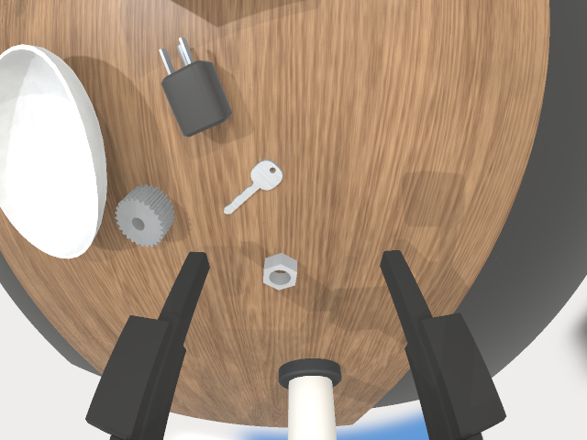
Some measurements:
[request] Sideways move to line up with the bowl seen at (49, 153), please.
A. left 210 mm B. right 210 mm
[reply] A
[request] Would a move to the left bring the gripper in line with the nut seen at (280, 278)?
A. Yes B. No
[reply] A
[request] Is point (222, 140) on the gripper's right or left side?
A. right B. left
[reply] B
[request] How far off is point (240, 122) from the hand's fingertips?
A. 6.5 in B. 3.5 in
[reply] B
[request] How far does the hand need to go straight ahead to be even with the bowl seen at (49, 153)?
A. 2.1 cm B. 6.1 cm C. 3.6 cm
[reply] C
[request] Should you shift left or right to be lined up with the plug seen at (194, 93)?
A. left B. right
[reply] A
